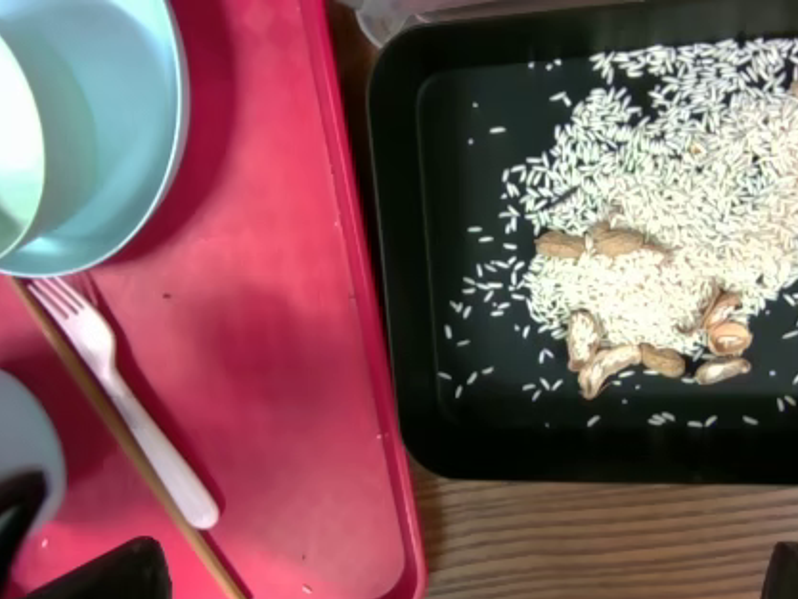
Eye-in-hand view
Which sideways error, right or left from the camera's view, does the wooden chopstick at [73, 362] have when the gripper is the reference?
Left
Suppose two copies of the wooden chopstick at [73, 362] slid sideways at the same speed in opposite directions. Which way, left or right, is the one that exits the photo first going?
Left
